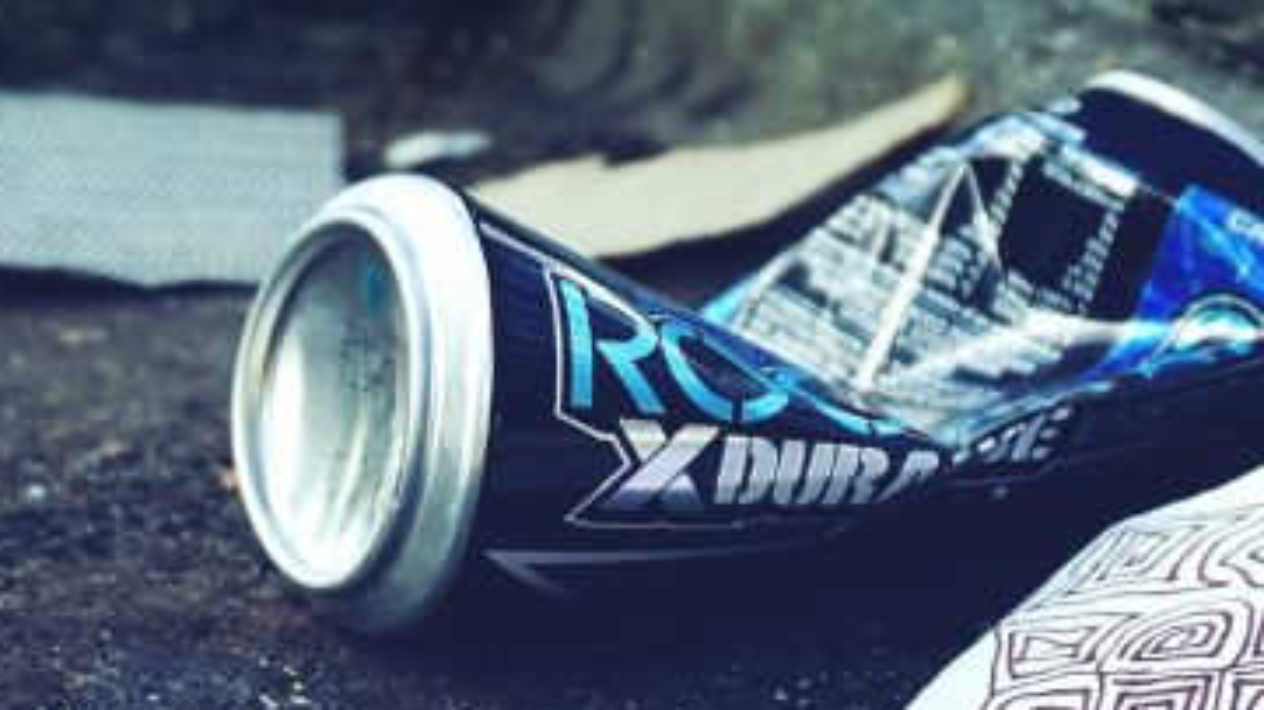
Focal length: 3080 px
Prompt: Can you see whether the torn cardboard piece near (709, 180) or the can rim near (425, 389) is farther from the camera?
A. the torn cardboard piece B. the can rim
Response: A. the torn cardboard piece

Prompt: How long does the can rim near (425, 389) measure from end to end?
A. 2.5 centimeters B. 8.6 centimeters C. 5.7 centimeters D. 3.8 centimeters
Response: C. 5.7 centimeters

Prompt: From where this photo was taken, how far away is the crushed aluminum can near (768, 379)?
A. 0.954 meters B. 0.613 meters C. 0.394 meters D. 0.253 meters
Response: C. 0.394 meters

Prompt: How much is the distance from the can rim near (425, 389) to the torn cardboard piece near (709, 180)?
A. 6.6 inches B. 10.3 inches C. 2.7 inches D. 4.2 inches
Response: A. 6.6 inches

